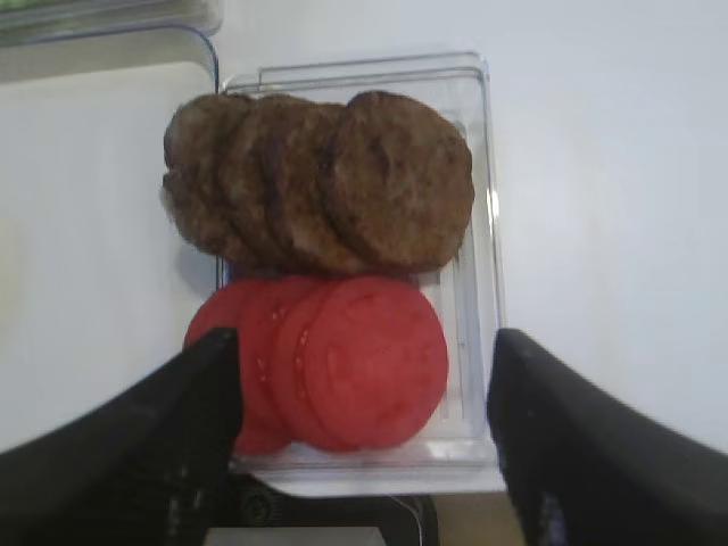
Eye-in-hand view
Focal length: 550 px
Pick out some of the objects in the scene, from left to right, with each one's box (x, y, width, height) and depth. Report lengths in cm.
1. brown meat patty: [162, 169, 97, 99]; 24.2 cm
2. brown meat patty: [164, 94, 91, 106]; 24.3 cm
3. red tomato slice: [183, 280, 82, 67]; 24.8 cm
4. brown meat patty: [218, 96, 93, 175]; 24.6 cm
5. clear plastic tray: [223, 53, 280, 419]; 29.4 cm
6. red tomato slice: [233, 413, 58, 42]; 24.9 cm
7. red tomato slice: [239, 276, 81, 154]; 25.3 cm
8. brown meat patty: [263, 105, 106, 169]; 24.8 cm
9. red tomato slice: [270, 284, 85, 168]; 24.7 cm
10. red tomato slice: [304, 276, 144, 172]; 26.3 cm
11. brown meat patty: [320, 91, 154, 181]; 26.6 cm

